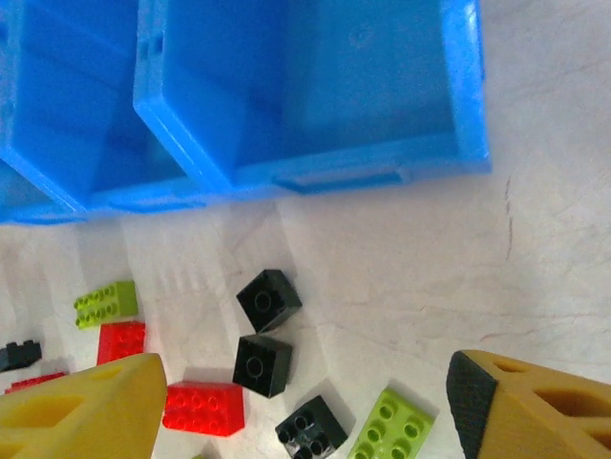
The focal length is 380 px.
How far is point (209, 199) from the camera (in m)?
0.259
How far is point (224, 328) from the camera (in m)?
0.293
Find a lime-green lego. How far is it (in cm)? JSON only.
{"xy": [113, 301], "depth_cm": 33.3}
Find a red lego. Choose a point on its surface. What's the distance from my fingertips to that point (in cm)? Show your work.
Where the fingertips would meet: at (307, 372), depth: about 9.3 cm
Red lego: at (208, 408), depth: about 26.7 cm
Ahead = object depth - fingertip depth = 26.7 - 9.3 = 17.4 cm
Right of the fingertips: about -6.8 cm
Down from the fingertips: about 9.2 cm
Total distance = sqrt(ahead^2 + right^2 + down^2) = sqrt(17.4^2 + (-6.8)^2 + 9.2^2) = 20.8 cm
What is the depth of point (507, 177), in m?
0.206
